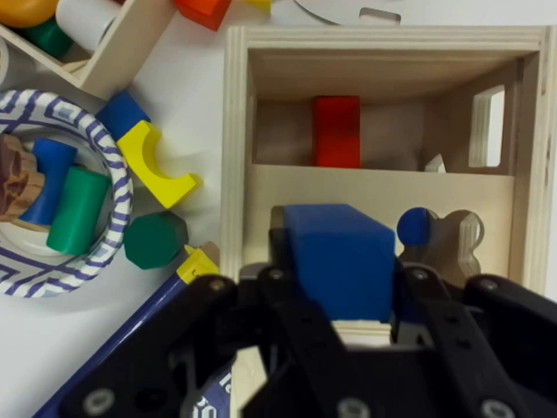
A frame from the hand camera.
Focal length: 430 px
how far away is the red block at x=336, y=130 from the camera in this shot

about 27.5 cm

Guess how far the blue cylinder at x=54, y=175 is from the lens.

about 28.4 cm

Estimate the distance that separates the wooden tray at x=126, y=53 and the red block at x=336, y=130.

about 14.9 cm

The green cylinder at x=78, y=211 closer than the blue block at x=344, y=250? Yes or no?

no

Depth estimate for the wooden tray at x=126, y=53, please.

about 28.0 cm

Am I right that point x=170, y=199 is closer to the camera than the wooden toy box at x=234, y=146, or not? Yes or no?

no

